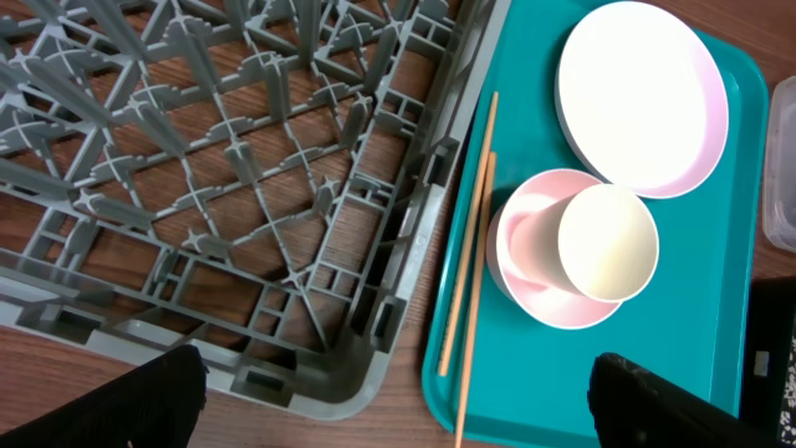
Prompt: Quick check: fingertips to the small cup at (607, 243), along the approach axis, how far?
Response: 16.4 centimeters

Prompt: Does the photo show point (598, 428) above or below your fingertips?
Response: Below

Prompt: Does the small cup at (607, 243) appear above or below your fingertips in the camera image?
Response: Above

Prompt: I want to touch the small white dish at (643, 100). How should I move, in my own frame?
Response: Right by 23.4 centimeters, up by 1.1 centimeters, forward by 32.7 centimeters

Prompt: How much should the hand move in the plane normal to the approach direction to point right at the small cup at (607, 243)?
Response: Right by 13.8 centimeters, down by 5.6 centimeters

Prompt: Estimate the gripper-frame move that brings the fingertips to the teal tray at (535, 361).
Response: Right by 11.4 centimeters, down by 17.7 centimeters, forward by 18.1 centimeters

